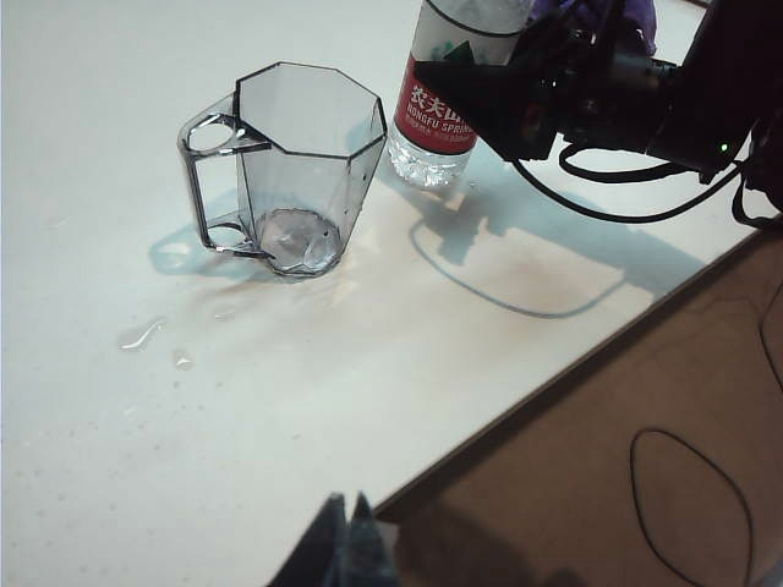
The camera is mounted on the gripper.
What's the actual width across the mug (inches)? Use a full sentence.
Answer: The physical width of the mug comes out to 4.0 in.
